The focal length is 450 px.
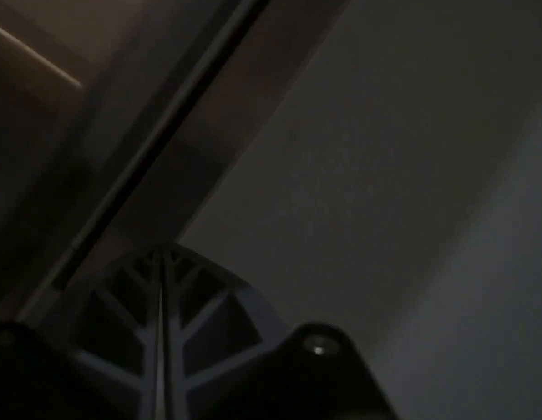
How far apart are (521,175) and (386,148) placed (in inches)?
2.38

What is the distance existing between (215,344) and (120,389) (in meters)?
0.027

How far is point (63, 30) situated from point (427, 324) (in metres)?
0.177

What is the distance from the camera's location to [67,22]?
0.122m

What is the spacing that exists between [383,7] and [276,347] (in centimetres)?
14.2

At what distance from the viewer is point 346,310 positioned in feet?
0.612

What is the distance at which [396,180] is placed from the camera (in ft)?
0.597

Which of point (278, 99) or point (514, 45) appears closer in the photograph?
point (278, 99)

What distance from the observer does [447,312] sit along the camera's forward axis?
0.638 feet

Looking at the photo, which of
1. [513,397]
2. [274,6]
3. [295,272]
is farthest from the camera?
[513,397]

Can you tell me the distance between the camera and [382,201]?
18.2 cm

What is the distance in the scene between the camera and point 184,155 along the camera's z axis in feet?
0.518

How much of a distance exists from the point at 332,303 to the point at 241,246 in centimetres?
4.2

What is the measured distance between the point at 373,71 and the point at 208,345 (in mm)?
125

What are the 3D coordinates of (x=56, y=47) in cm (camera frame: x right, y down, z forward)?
(-6.5, -5.0, 12.3)

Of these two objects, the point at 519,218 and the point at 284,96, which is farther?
the point at 519,218

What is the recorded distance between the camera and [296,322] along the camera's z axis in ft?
0.602

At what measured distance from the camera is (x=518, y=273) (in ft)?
0.650

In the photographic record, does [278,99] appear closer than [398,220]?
Yes

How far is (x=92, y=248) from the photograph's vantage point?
0.157 metres

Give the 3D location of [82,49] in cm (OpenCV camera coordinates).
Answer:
(-5.7, -4.9, 12.5)

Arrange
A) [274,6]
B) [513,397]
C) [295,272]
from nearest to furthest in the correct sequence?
[274,6]
[295,272]
[513,397]

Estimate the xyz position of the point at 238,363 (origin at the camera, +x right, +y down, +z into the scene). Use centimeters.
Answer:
(-0.5, 2.7, 8.0)
